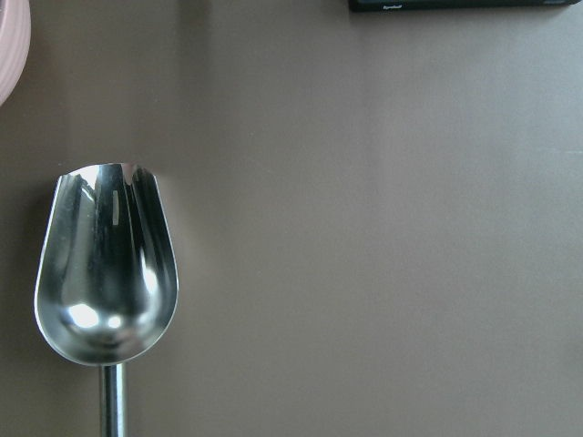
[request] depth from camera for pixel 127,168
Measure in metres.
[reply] ~0.322 metres
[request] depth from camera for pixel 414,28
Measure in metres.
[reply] ~0.360 metres
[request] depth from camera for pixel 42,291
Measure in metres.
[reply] ~0.293 metres
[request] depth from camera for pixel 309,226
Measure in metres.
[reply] ~0.353 metres
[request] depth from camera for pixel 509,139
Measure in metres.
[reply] ~0.373 metres
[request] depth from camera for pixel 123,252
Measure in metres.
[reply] ~0.316 metres
